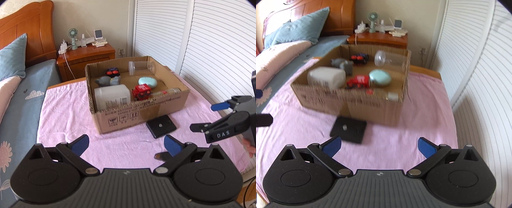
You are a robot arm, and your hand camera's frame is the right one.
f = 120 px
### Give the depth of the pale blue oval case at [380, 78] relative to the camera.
approximately 27.9 cm

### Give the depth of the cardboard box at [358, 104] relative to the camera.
approximately 20.4 cm

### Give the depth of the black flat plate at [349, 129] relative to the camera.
approximately 22.4 cm

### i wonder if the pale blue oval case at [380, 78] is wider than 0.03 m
yes

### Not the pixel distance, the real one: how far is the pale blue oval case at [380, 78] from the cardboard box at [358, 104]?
approximately 10.6 cm

